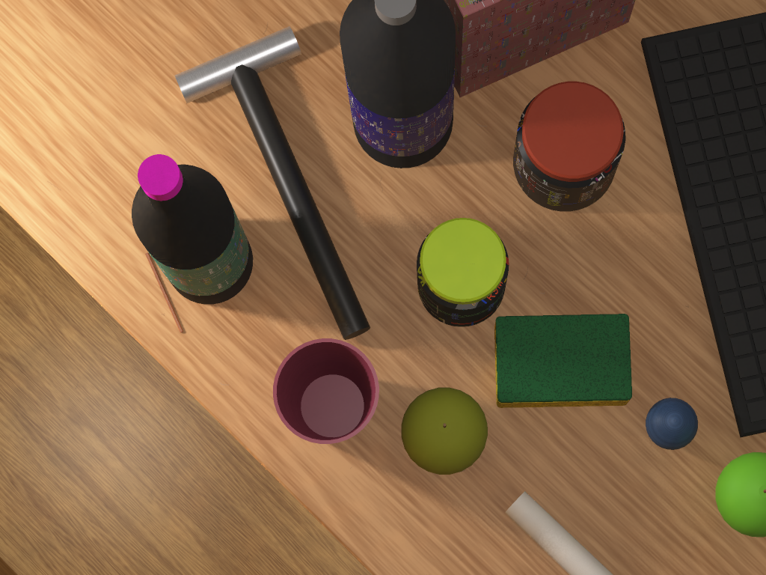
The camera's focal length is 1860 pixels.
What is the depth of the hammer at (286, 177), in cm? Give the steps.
Real size ~ 27.4 cm
Opposite edges: (232, 51), (354, 336)
Size in pixels = sqrt((354 - 232)**2 + (336 - 51)**2) = 310 px
Depth = focal length * real size / size in pixels = 1860 * 27.4 / 310 = 164.4 cm
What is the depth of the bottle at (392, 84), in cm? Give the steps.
Real size ~ 8.5 cm
Opposite edges: (346, 84), (453, 84)
Size in pixels = 453 - 346 = 107 px
Depth = focal length * real size / size in pixels = 1860 * 8.5 / 107 = 147.8 cm
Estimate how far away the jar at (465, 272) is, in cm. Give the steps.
Real size ~ 7.4 cm
Opposite edges: (417, 272), (507, 272)
Size in pixels = 507 - 417 = 90 px
Depth = focal length * real size / size in pixels = 1860 * 7.4 / 90 = 152.9 cm
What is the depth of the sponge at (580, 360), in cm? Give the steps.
Real size ~ 11.2 cm
Opposite edges: (495, 362), (630, 359)
Size in pixels = sqrt((630 - 495)**2 + (362 - 359)**2) = 135 px
Depth = focal length * real size / size in pixels = 1860 * 11.2 / 135 = 154.3 cm
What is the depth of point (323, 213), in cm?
161.9
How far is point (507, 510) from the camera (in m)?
1.545
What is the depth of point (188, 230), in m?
1.395
